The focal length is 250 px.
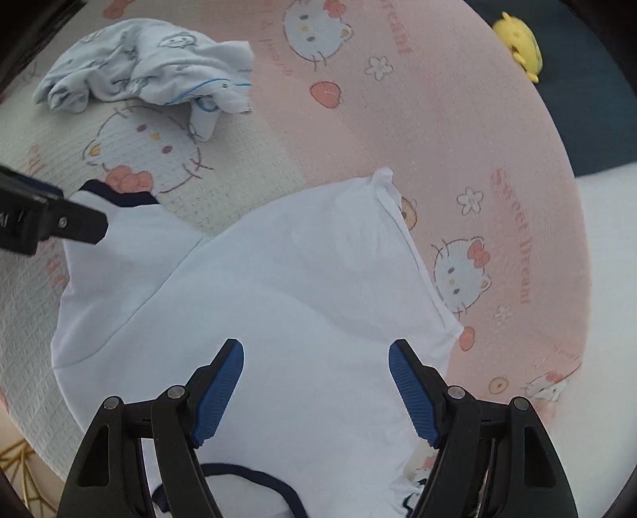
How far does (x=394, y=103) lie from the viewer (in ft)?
1.144

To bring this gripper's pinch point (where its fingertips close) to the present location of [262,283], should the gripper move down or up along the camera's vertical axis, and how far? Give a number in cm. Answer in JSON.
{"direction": "up", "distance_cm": 2.9}

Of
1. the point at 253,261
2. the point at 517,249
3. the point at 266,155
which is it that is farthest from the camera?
the point at 517,249

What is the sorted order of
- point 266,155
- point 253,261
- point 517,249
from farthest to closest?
point 517,249 > point 266,155 > point 253,261

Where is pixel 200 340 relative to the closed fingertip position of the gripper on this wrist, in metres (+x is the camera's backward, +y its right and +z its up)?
(-0.036, -0.088, -0.013)

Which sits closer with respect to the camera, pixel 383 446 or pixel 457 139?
pixel 383 446

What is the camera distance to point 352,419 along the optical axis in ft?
0.759

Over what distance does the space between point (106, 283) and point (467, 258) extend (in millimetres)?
554

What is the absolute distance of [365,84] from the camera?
0.348 metres

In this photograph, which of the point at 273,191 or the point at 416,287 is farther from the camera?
the point at 416,287

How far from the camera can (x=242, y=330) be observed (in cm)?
18.8

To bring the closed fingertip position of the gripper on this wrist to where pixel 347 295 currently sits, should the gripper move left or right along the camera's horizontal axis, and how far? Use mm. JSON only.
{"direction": "right", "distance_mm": 34}

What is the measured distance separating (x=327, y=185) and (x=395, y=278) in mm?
163

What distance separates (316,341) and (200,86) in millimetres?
246

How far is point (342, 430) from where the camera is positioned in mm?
219

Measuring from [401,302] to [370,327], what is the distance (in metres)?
0.085

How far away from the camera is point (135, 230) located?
0.148m

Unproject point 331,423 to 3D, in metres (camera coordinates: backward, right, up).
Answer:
(-0.214, 0.016, -0.151)

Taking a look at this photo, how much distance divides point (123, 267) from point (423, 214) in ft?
1.475

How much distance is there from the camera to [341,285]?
0.272 m

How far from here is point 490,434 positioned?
59mm

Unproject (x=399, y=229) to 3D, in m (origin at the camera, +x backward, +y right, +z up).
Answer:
(-0.367, 0.132, 0.071)

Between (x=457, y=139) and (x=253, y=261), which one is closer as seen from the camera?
(x=253, y=261)

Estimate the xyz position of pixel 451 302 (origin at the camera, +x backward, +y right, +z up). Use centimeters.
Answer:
(-48.2, 29.8, -6.2)

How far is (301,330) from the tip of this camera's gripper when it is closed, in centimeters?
9.7

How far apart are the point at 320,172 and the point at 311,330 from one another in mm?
207

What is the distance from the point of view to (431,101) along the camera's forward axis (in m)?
0.320
